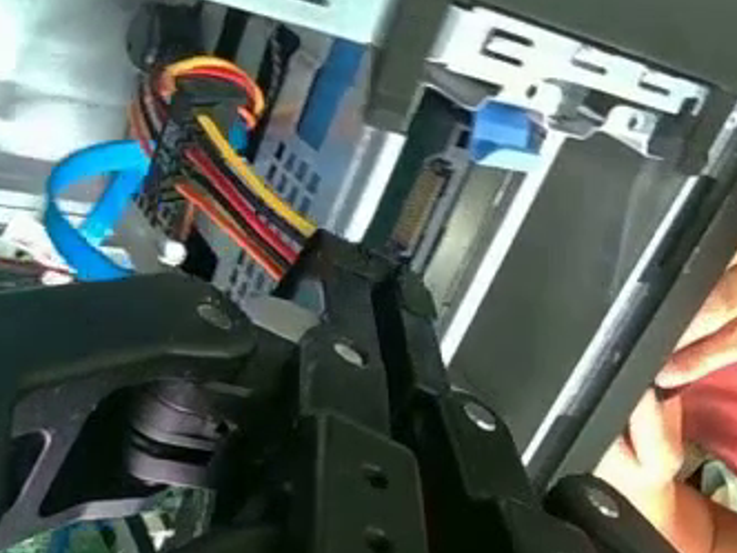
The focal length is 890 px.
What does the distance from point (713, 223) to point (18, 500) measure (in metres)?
0.191

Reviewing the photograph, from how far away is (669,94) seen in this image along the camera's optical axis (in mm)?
203

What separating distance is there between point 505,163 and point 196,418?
112mm

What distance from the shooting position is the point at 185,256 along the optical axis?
270mm

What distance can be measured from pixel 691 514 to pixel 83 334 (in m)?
0.789

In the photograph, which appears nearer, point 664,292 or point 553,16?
point 553,16

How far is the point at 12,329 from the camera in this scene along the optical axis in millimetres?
88

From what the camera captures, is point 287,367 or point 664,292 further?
point 664,292

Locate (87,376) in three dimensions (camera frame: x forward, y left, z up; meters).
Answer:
(0.090, 0.029, -0.010)

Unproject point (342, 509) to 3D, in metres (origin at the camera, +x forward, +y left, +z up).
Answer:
(0.082, 0.002, -0.022)

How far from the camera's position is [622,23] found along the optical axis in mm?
178

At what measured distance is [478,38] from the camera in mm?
168

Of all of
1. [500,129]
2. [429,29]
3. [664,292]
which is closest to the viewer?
[429,29]

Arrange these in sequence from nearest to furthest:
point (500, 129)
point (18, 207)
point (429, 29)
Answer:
point (429, 29) → point (500, 129) → point (18, 207)

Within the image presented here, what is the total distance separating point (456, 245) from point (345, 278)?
7.2 cm

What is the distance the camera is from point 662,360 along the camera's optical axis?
0.252 meters

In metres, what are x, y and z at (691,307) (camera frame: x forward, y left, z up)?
(0.245, -0.087, -0.009)

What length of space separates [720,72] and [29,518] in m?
0.171

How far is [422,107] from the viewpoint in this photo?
0.665 ft

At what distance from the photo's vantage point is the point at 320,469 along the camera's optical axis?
0.086m

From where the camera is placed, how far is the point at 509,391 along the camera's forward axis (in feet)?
0.899

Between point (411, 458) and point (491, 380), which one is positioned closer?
point (411, 458)
